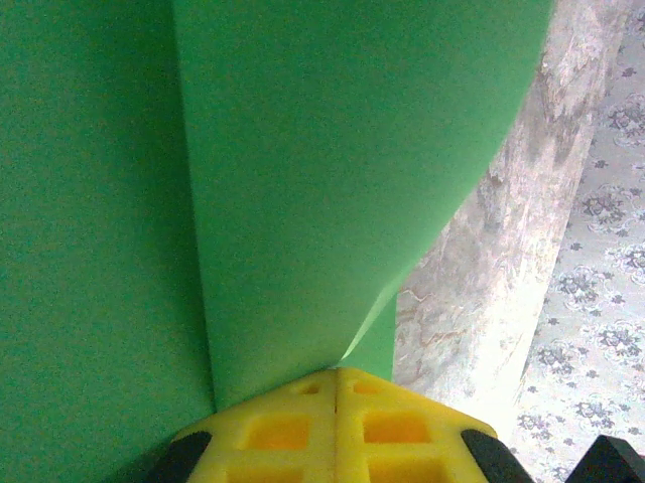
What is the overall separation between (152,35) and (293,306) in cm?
4.8

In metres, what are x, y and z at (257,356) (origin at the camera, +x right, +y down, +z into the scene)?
(-0.013, 0.021, 0.071)

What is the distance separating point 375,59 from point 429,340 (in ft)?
0.41

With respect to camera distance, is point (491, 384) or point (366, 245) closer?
point (366, 245)

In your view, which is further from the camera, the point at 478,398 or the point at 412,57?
the point at 478,398

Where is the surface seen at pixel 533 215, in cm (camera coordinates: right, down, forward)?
(14.5, -1.8, 27.6)

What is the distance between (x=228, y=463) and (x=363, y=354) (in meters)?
0.05

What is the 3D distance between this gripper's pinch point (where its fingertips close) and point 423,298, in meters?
0.06

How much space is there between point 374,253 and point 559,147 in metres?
0.27

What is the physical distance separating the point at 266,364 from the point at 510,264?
0.22m

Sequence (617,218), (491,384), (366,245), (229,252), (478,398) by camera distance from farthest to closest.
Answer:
(617,218)
(491,384)
(478,398)
(366,245)
(229,252)

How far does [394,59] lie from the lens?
2.55 inches

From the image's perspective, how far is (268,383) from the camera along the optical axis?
0.249ft

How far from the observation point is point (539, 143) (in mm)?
230

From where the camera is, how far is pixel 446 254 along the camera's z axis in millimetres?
149

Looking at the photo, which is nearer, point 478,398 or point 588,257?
point 478,398

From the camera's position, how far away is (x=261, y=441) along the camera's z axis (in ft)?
0.23

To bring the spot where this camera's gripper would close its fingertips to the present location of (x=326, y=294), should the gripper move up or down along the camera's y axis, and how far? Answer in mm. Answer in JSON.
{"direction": "up", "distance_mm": 25}

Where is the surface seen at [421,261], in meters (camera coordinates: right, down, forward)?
(0.031, 0.006, 0.130)

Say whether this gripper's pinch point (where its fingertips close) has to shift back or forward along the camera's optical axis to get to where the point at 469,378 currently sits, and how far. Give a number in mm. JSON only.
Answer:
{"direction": "forward", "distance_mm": 154}

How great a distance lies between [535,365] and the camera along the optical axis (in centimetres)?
61.0

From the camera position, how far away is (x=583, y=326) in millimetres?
564

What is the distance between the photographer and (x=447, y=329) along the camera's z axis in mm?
178

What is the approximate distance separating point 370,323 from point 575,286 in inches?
22.87

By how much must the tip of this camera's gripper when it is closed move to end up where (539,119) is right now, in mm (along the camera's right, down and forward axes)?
(114, -102, 120)

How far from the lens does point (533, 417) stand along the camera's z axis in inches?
24.37

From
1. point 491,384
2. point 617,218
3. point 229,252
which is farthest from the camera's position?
point 617,218
